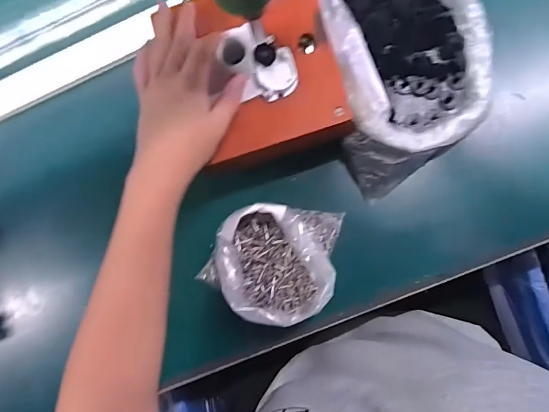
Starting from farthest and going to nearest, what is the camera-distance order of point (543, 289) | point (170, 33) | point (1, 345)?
point (543, 289) > point (1, 345) > point (170, 33)

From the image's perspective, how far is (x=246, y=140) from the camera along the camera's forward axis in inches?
14.23

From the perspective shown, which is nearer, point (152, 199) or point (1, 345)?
point (152, 199)

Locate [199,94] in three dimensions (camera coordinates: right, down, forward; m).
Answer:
(-0.057, -0.085, 0.325)

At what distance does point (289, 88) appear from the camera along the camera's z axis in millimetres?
361

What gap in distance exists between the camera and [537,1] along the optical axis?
45.1 cm

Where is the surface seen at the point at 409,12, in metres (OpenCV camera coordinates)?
(0.137, -0.192, 0.421)

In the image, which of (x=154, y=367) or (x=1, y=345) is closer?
(x=154, y=367)

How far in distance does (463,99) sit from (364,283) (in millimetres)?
207

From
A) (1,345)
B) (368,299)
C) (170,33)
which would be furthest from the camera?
(1,345)

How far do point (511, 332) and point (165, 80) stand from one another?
0.552m

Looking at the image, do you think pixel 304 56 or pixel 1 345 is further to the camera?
pixel 1 345

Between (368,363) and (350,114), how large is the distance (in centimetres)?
22.9

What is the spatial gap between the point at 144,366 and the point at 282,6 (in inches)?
13.05

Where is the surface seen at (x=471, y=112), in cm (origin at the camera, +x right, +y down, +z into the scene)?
(18.6, -8.7, 38.4)

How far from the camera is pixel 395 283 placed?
1.331 ft

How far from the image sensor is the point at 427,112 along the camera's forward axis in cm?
41.3

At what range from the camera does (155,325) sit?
1.085 feet

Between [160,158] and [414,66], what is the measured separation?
27.2 cm

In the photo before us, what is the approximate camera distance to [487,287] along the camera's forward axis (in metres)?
0.554

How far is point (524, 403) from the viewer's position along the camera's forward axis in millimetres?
232

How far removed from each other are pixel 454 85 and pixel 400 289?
209mm

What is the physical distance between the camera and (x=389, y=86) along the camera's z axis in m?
0.419
